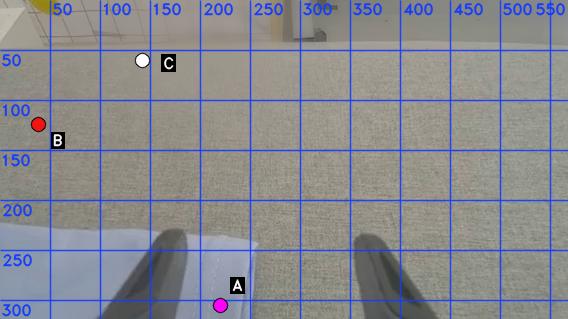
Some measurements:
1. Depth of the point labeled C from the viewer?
11.8 in
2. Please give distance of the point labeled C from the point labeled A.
7.9 in
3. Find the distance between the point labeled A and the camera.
6.4 in
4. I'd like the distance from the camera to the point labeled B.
9.6 in
